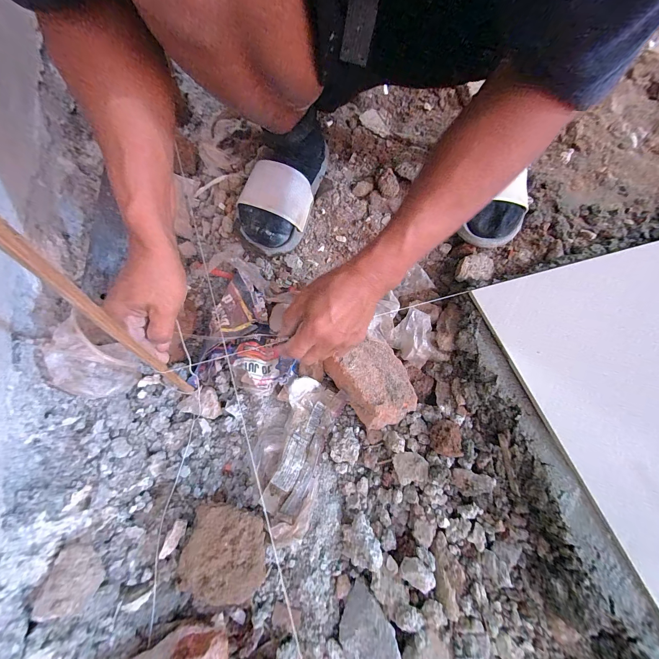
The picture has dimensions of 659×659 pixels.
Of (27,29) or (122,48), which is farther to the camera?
(27,29)

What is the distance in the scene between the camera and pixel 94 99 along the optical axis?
238 mm

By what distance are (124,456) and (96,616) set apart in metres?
0.14

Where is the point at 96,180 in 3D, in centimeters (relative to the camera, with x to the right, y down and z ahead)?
(-43.2, -27.7, 53.1)

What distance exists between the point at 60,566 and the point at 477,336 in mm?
489

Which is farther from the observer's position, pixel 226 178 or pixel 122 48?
pixel 226 178

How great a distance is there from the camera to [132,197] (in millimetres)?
269

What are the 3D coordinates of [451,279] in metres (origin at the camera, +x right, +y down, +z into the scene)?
(0.183, -0.075, 0.428)

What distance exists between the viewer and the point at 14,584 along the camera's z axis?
241 mm

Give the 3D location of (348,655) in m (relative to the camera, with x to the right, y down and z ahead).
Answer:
(0.017, 0.301, 0.264)

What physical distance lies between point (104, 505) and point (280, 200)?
43.3cm

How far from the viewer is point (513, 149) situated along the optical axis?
0.23 m

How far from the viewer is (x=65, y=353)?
1.068 feet

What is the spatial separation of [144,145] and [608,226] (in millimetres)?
669

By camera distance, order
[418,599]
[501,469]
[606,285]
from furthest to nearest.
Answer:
[606,285] → [501,469] → [418,599]

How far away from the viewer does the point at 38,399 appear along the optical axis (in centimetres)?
31.6

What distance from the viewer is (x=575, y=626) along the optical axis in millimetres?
248

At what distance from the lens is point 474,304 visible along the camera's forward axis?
37.5 cm

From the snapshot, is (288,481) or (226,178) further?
(226,178)

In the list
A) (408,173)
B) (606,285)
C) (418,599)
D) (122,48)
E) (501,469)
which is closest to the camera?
(122,48)

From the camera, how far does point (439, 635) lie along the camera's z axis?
0.885 ft

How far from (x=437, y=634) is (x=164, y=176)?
0.52 meters

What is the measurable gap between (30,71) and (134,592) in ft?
2.54
